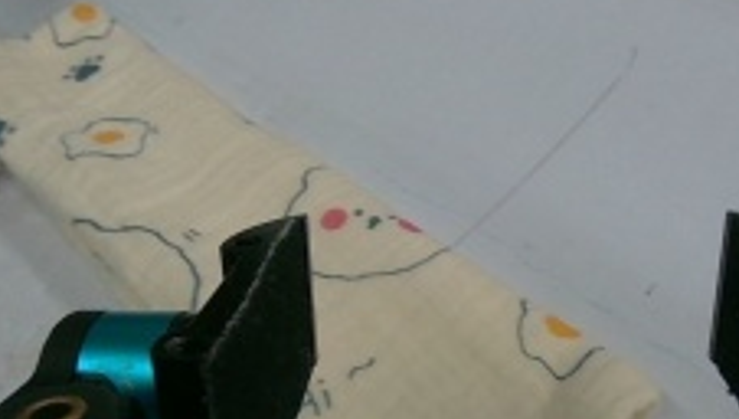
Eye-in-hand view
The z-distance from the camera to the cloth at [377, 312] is 0.186 m.
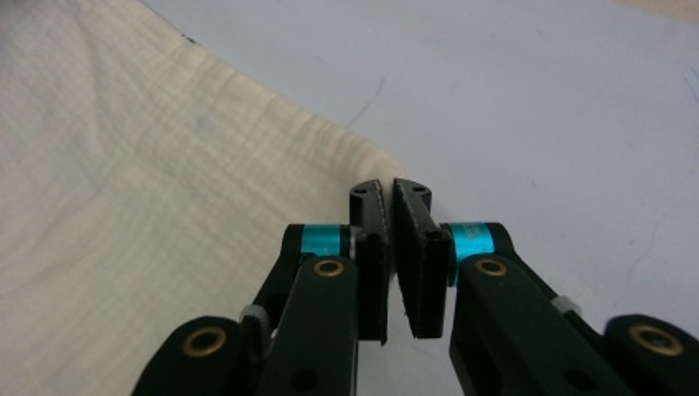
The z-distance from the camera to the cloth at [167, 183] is 0.173 m.
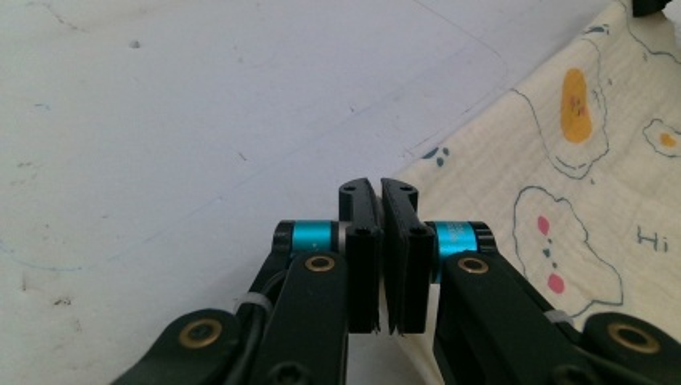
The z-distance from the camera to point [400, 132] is 0.188 m.
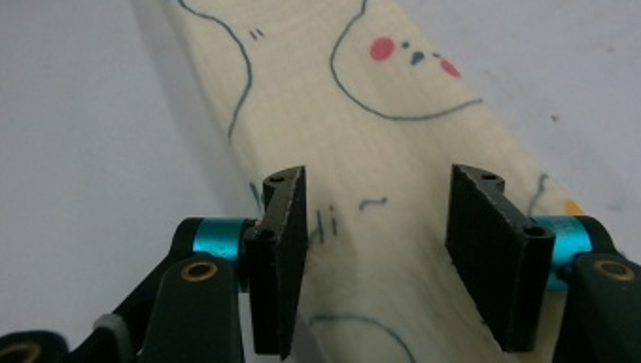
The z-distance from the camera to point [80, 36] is 0.187 m.
